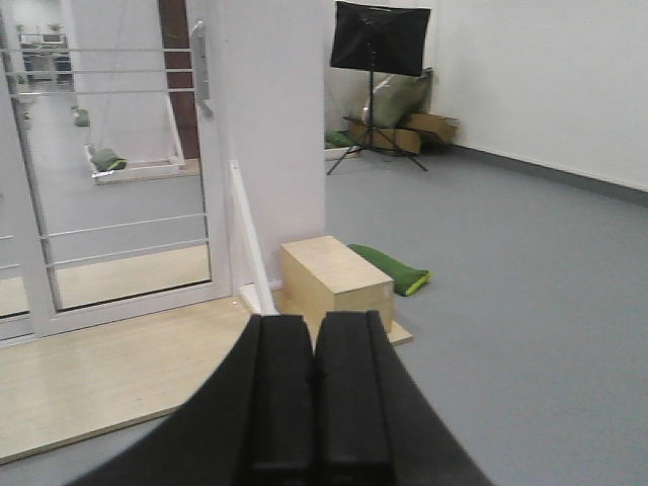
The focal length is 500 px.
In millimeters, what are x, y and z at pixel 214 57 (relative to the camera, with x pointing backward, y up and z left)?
(-1763, 574, 333)

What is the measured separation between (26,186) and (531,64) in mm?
3458

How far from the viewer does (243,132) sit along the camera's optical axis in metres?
1.884

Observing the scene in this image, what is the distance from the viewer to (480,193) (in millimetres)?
3429

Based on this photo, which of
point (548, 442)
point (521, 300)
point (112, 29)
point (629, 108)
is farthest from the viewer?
point (629, 108)

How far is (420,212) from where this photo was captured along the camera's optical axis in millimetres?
3102

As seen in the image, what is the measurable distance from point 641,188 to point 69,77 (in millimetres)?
3233

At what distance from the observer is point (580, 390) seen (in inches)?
59.61

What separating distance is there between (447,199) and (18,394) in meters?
2.621

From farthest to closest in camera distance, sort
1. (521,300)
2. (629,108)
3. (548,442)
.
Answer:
1. (629,108)
2. (521,300)
3. (548,442)

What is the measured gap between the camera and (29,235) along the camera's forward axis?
1.516m

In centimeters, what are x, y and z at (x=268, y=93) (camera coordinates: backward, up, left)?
(-188.7, 48.0, 15.2)

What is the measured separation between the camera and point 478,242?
2623 millimetres

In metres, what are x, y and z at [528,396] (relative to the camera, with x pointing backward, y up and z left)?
(-1.491, -0.518, -0.646)

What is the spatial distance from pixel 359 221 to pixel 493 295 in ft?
3.396

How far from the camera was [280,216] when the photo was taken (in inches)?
80.71

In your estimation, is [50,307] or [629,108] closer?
[50,307]

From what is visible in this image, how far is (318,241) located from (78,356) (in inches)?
38.17

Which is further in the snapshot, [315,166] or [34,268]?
[315,166]

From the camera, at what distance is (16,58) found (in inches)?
59.37

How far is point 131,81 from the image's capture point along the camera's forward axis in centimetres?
157.1

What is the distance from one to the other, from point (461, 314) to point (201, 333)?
0.984 meters

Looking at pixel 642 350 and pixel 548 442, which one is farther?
pixel 642 350
